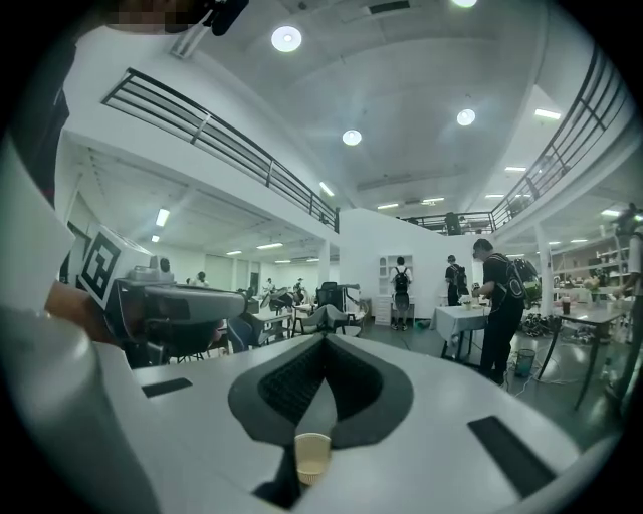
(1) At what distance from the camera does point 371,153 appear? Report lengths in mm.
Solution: Point 371,153 sits about 5205 mm away.
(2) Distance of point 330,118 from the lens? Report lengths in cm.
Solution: Looks like 365.5 cm.
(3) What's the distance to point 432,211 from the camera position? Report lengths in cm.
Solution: 793.6 cm, roughly.
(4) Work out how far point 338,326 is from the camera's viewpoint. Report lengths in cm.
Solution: I'd estimate 211.1 cm.
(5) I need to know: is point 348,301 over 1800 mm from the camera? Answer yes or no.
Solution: yes
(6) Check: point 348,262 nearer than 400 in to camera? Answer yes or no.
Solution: yes
